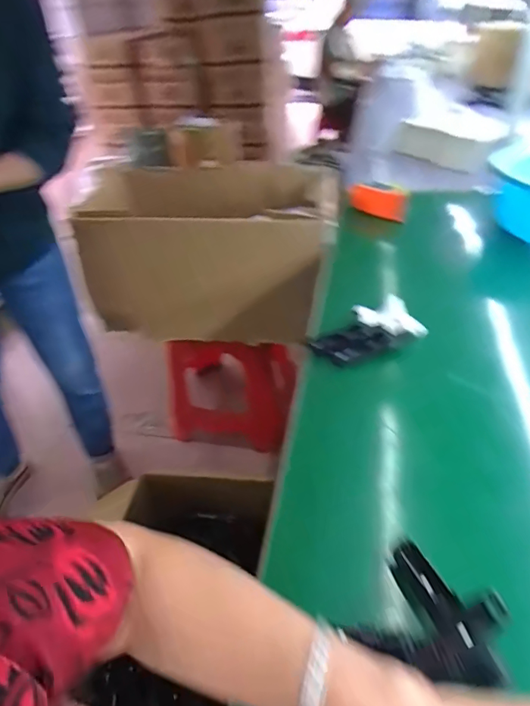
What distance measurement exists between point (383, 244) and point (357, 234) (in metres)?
0.087

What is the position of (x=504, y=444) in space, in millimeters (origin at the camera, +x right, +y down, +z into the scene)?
(320, 123, 586)

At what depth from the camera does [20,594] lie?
212mm

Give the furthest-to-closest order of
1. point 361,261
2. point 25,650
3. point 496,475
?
point 361,261
point 496,475
point 25,650

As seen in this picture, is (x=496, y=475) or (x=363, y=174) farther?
(x=363, y=174)

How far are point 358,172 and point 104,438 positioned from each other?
1268 millimetres

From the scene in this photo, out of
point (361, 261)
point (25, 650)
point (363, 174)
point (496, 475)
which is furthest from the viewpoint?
point (363, 174)

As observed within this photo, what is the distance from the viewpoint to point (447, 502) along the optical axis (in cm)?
59.9

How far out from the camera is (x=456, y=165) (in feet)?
4.715

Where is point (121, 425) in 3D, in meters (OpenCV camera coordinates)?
(-0.533, 0.271, 1.632)

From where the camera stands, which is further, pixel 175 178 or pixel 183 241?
pixel 175 178

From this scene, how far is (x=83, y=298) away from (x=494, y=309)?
3.594 feet

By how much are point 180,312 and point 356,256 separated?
1.765ft

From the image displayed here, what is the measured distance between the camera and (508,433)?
1.927 ft

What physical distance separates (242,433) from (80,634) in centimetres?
128.2

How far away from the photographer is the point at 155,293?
128.0 cm

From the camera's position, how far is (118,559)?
0.933 feet

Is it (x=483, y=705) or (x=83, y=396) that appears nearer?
(x=483, y=705)

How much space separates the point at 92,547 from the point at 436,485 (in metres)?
0.491

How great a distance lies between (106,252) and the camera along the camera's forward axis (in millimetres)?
1153

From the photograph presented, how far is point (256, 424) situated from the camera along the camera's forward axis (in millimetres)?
1519

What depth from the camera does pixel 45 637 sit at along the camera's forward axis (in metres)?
0.210

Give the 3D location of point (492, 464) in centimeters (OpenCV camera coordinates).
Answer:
(30.4, 14.9, 58.7)
